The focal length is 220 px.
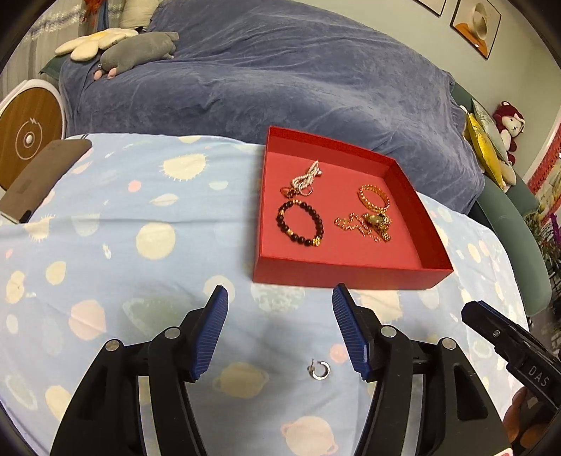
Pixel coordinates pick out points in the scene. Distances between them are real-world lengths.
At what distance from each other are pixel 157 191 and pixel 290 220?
0.568ft

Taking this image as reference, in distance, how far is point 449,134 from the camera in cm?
89.7

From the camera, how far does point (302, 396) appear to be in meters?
0.142

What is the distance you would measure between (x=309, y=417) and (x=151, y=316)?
0.160 m

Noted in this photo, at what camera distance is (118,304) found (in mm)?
150

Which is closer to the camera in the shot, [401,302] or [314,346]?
[314,346]

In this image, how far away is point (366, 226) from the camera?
0.288 m

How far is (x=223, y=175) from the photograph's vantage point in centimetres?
29.0

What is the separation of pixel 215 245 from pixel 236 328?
8.8 centimetres

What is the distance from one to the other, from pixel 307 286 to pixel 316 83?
915 millimetres

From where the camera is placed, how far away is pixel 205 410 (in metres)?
0.117

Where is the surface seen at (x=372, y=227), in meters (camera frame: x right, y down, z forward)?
(0.131, -0.002, 0.295)

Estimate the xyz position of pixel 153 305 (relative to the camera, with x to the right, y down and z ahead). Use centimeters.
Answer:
(-11.3, 6.7, 16.2)

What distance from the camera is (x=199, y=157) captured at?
302mm

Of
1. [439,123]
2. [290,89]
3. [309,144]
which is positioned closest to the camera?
[309,144]

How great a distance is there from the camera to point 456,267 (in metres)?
0.292

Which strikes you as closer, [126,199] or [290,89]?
[126,199]

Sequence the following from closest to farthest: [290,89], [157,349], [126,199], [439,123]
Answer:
[157,349]
[126,199]
[290,89]
[439,123]

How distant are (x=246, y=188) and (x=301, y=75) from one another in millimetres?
874

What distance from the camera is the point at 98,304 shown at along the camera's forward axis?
14.2 centimetres

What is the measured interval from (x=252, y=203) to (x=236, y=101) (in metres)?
0.574

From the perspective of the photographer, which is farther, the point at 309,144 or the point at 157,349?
the point at 309,144

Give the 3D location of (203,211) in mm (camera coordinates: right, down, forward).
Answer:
(-89, -19, 242)
